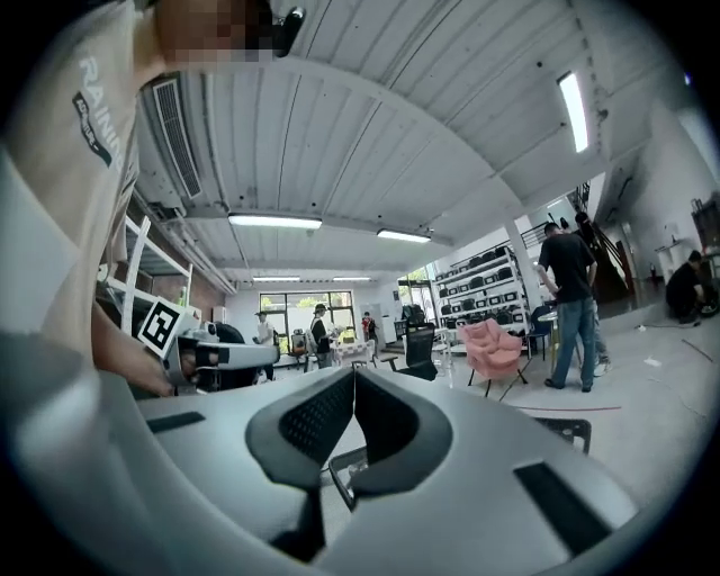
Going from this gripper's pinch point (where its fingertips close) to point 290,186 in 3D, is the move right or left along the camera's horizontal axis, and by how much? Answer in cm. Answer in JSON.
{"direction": "left", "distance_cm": 87.2}

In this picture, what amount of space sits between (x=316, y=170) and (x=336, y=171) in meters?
0.25

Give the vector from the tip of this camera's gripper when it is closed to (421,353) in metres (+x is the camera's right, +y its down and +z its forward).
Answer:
(0.768, 0.792, 1.766)

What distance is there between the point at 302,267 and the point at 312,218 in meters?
2.25

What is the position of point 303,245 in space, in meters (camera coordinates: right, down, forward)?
(-1.173, -0.809, 3.516)

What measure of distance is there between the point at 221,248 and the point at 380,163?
3.48 m

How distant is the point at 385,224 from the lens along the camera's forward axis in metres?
3.16

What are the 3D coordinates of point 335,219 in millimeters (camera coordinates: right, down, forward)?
(-366, -1064, 2733)

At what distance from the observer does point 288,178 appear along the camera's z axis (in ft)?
6.06

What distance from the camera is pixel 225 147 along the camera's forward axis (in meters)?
1.22

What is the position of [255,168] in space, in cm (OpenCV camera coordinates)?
(-118.9, -134.8, 158.5)

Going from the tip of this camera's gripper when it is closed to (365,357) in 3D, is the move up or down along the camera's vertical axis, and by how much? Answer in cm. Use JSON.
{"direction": "down", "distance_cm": 128.0}

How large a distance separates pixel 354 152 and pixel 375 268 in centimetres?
358.7

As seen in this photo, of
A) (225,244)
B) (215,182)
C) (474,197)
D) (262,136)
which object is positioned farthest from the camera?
(225,244)

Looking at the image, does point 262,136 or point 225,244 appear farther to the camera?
point 225,244

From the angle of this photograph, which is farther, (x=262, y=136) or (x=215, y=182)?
(x=215, y=182)

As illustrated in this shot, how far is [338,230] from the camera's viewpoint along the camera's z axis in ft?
9.16

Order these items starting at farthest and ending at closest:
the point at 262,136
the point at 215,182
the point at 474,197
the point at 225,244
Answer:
1. the point at 225,244
2. the point at 474,197
3. the point at 215,182
4. the point at 262,136

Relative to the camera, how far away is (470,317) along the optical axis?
135.81 inches

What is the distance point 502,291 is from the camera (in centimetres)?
281.1

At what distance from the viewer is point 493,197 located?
242.2cm

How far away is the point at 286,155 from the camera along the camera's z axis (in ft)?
5.05

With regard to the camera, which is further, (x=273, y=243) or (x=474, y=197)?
(x=273, y=243)

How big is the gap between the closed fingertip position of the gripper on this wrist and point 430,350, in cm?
200.1

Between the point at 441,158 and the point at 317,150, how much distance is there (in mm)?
1508

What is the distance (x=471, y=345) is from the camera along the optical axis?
74.10 inches

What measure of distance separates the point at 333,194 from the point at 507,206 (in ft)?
11.41
